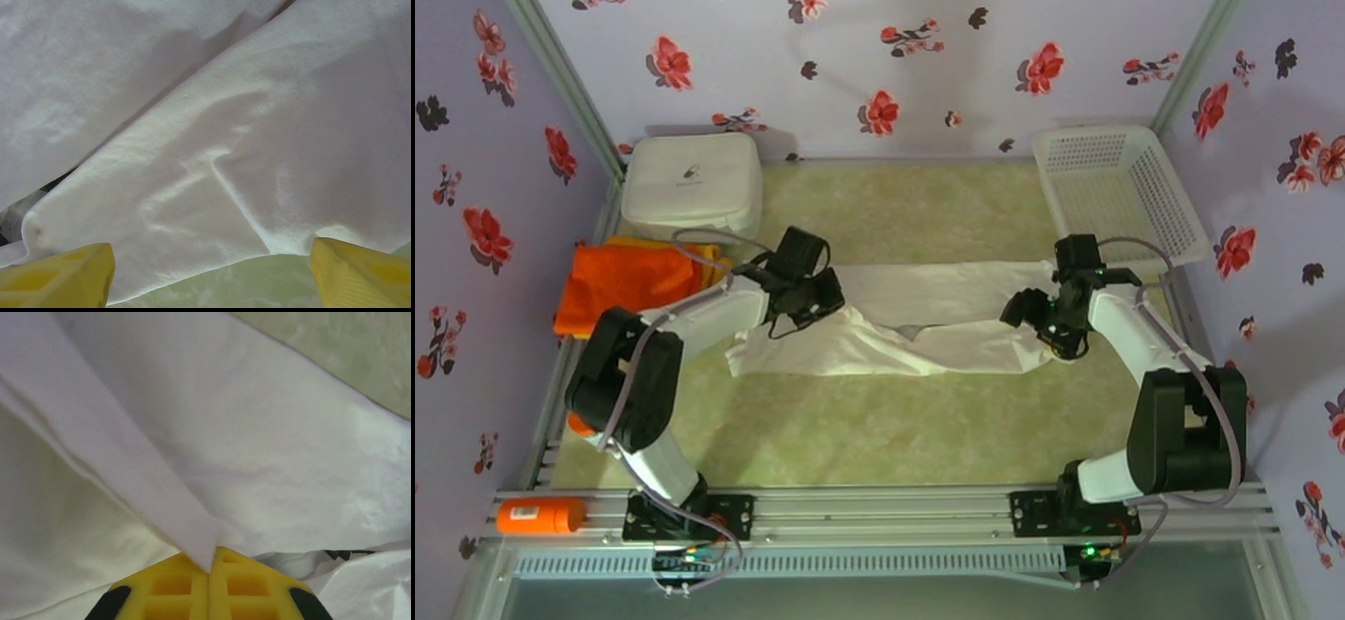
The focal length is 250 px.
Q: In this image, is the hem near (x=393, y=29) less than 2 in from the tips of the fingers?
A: no
